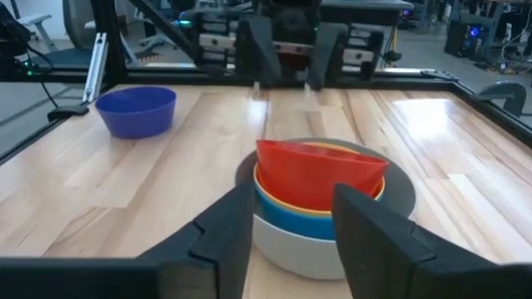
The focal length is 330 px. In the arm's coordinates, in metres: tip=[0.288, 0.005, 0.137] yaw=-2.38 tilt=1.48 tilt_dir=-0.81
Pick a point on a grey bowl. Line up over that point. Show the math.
Grey bowl: pixel (298, 250)
Spot straight below the gripper: below the picture
Error right in the picture ≈ 0.013 m
Error up in the picture ≈ 0.093 m
Picture right, in the arm's axes = (cos(yaw), sin(yaw)) = (cos(-2.38), sin(-2.38)) = (-0.724, -0.690)
Picture up, in the arm's axes = (-sin(yaw), cos(yaw)) = (0.690, -0.724)
Move = error right × picture right + error up × picture up = 0.013 × (-0.724, -0.690) + 0.093 × (0.690, -0.724) = (0.055, -0.076) m
Target = tip + move = (0.288, 0.005) + (0.055, -0.076) = (0.343, -0.071) m
Distance to move = √(0.055² + (-0.076)²) = 0.094 m
Already lined up (within 0.02 m)? 0.094 ≥ 0.02, so no
